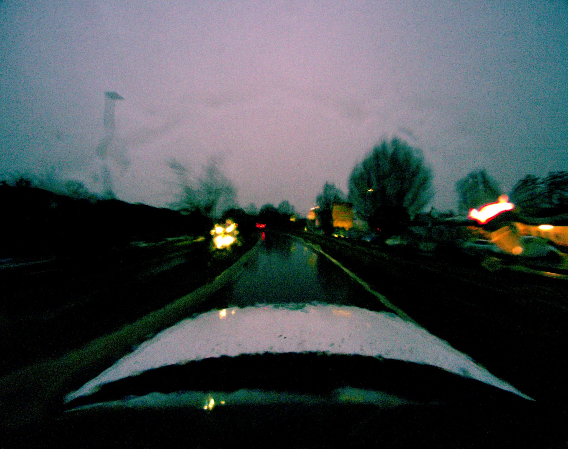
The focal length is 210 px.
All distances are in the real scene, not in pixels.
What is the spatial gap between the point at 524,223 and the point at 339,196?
29570mm

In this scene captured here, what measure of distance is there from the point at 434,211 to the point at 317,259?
50.5 metres

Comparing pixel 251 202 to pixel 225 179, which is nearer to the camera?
pixel 225 179

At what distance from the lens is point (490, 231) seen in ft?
118

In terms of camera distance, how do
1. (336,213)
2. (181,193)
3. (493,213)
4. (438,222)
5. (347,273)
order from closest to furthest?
(347,273) < (181,193) < (336,213) < (493,213) < (438,222)

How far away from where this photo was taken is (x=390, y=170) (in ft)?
42.3

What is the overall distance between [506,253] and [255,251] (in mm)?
25945

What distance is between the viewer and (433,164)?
39.0ft

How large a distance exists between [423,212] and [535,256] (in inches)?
701

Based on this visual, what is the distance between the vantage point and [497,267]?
14188 millimetres

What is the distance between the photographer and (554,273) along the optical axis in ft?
37.9

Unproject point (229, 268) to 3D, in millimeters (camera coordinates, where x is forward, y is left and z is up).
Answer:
(6716, 1863, -1424)

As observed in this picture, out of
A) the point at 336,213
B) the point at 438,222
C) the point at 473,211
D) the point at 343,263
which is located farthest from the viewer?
the point at 438,222

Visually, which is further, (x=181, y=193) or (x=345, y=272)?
(x=181, y=193)

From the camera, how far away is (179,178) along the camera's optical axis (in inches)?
266

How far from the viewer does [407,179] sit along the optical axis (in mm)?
11810

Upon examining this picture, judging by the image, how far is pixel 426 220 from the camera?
53.7m

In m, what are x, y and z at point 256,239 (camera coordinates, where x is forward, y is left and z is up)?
(18.59, 2.76, -1.41)

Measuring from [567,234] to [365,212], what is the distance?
35.6 meters

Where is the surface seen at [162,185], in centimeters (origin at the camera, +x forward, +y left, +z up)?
(674, 397, 119)

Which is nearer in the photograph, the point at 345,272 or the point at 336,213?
the point at 345,272

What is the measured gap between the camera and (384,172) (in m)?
13.5

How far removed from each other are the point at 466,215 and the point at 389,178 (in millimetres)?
58307
